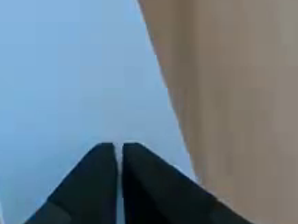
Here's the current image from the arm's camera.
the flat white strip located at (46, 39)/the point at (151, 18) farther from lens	The point at (151, 18).
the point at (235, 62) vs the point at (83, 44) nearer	The point at (83, 44).
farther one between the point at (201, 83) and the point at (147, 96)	The point at (201, 83).
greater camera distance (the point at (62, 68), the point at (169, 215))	The point at (62, 68).
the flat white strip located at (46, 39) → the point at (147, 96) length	1.2 inches.
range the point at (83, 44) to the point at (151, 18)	2.8 inches.
